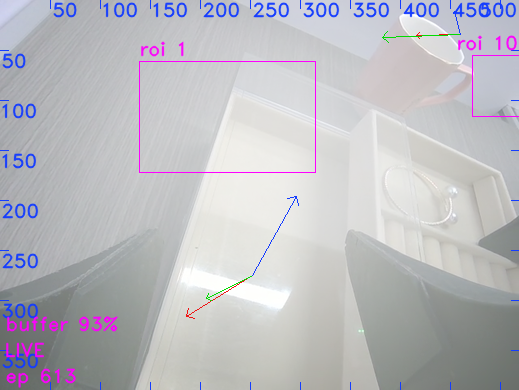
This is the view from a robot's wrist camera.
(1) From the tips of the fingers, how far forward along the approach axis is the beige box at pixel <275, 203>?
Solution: 67 millimeters
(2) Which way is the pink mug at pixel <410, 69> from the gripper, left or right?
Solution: Right
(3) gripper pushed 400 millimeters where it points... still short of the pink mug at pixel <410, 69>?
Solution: Nope
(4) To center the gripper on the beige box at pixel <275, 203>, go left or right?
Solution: Right
